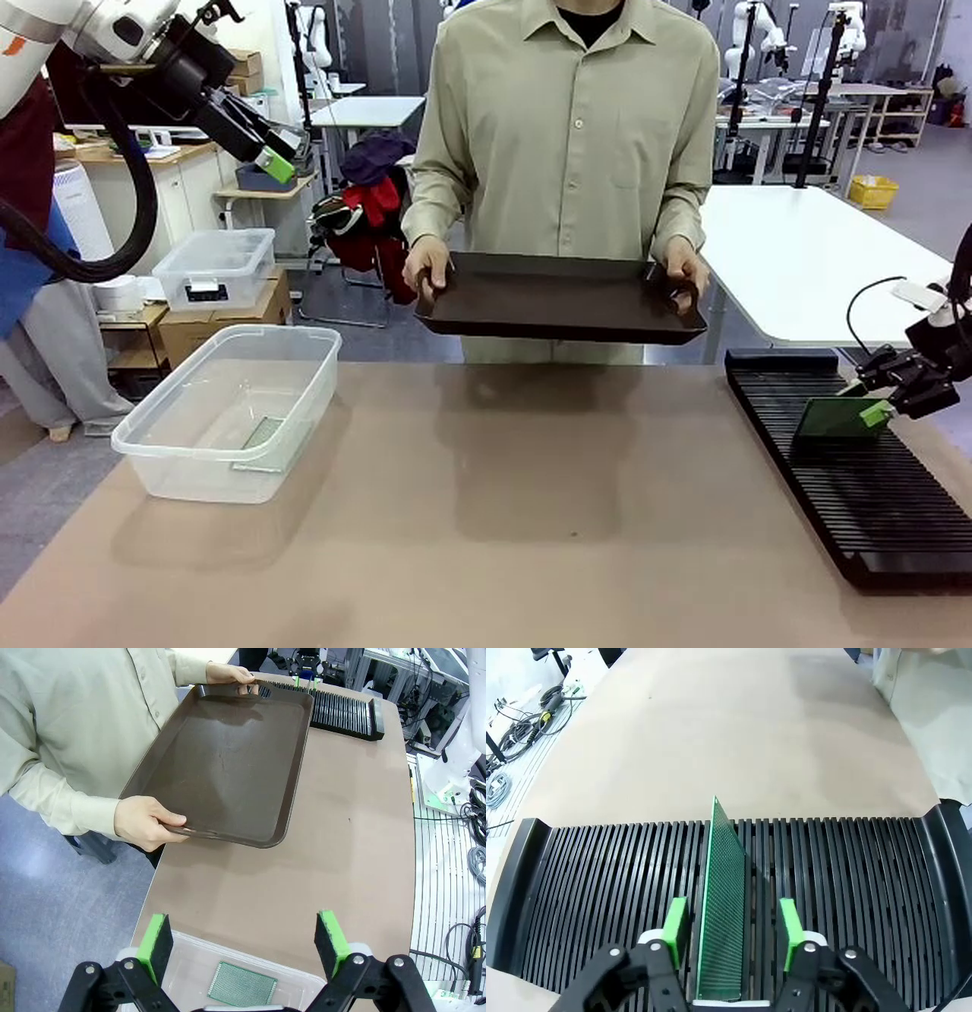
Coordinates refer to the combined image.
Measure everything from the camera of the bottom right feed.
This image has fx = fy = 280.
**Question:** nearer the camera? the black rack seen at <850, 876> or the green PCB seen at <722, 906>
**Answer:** The green PCB is closer.

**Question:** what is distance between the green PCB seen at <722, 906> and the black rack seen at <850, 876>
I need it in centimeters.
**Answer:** Somewhere around 11.8 cm.

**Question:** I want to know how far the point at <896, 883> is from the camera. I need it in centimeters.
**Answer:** About 20.2 cm from the camera.

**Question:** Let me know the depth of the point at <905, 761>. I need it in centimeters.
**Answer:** Maybe 29.5 cm.

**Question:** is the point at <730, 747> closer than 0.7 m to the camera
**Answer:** Yes.

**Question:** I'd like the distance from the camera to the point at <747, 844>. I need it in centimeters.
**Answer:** Looks like 24.1 cm.

